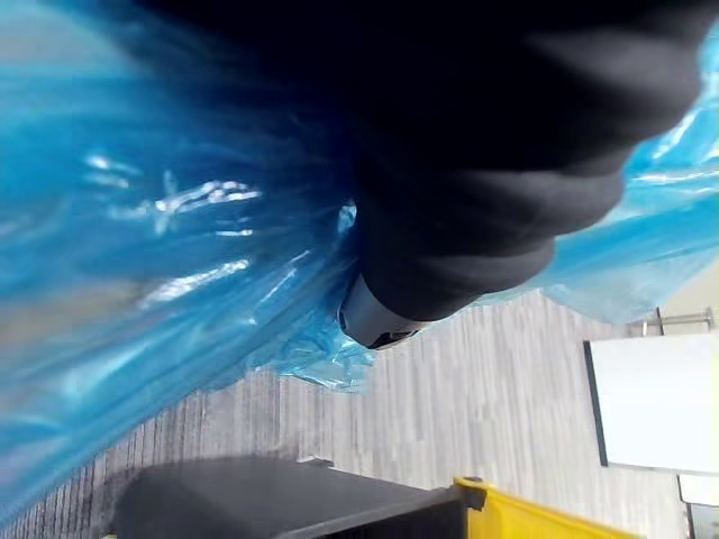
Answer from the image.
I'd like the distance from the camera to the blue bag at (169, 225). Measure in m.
Its depth is about 0.082 m.
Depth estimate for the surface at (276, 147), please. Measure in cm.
Somewhere near 8.7 cm.
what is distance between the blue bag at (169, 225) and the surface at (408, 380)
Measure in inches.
approx 39.8 in
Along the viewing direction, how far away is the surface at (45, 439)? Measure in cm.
Its depth is about 7.8 cm.
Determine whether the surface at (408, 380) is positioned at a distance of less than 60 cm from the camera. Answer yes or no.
no
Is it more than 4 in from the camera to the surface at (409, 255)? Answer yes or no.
no
